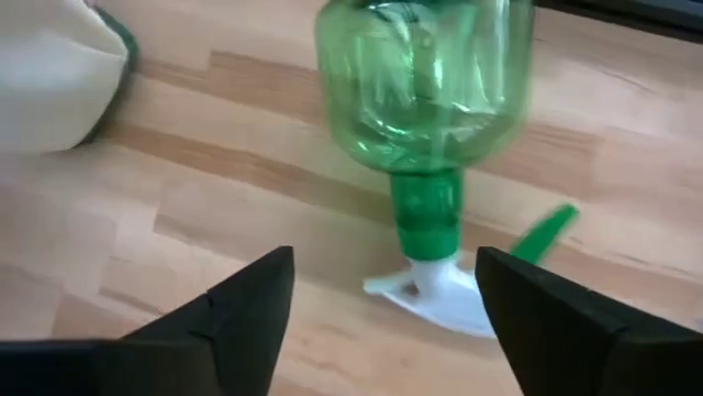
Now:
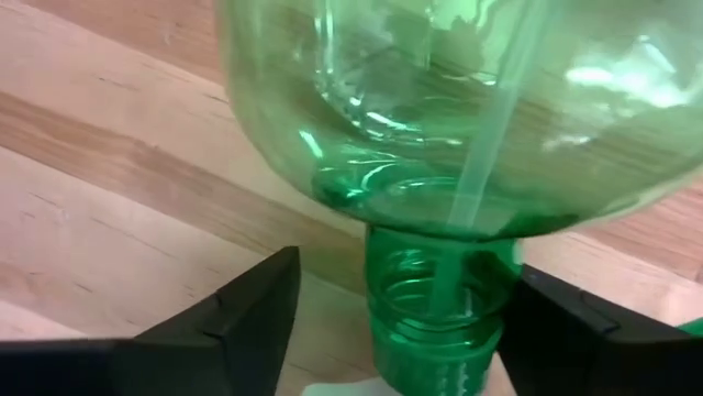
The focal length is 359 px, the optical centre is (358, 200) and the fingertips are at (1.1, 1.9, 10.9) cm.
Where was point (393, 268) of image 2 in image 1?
[407, 192]
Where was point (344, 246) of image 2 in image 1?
[378, 200]
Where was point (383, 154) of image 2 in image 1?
[396, 147]
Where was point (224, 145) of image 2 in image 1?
[304, 151]
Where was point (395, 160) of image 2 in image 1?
[401, 149]
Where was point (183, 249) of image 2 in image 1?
[291, 210]
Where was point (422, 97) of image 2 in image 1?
[410, 116]
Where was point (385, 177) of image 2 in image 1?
[398, 157]
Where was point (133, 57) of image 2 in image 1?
[248, 110]
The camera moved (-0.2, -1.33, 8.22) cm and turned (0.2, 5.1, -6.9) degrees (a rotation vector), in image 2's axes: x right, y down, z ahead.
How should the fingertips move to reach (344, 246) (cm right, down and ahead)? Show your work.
In image 1: (378, 200)
Lens distortion: small
With the camera's turn undone = (378, 200) rotated by (-0.2, -5.1, 6.9) degrees = (346, 202)
Disparity in y = 202 - 246 = -44 px
Pixels from centre = 202 - 200 = 2 px
Depth = (focal length * move down - pixels from centre * move ahead) / disparity = (359 * (-1.33) - 2 * 8.22) / (-44) = (-477.47 - 16.44) / (-44) = -493.91 / (-44) = 11.2 cm
Right of the camera = (x - centre x) * depth / focal length = (344 - 358) * 11.2 / 359 = -0.4 cm
Down from the camera = (y - centre y) * depth / focal length = (246 - 200) * 11.2 / 359 = 1.4 cm
From the fingertips = (right, down, depth) - fingertips = (-0.4, 1.4, 11.2) - (1.1, 1.9, 10.9) = (-1.5, -0.5, 0.3) cm
Between the fingers? yes
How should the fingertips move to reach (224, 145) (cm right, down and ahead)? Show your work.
In image 1: (304, 151)
Lens distortion: small
With the camera's turn undone = (304, 151) rotated by (-0.2, -5.1, 6.9) degrees = (277, 143)
Disparity in x = 277 - 224 = 53 px
Pixels from centre = 277 - 358 = -81 px
Depth = (focal length * move right - pixels from centre * move ahead) / disparity = (359 * (-0.2) - (-81) * 8.22) / 53 = (-71.8 - (-665.82)) / 53 = 594.02 / 53 = 11.2 cm
Right of the camera = (x - centre x) * depth / focal length = (224 - 358) * 11.2 / 359 = -4.2 cm
Down from the camera = (y - centre y) * depth / focal length = (145 - 200) * 11.2 / 359 = -1.7 cm
From the fingertips = (right, down, depth) - fingertips = (-4.2, -1.7, 11.2) - (1.1, 1.9, 10.9) = (-5.3, -3.6, 0.3) cm
Between the fingers? no
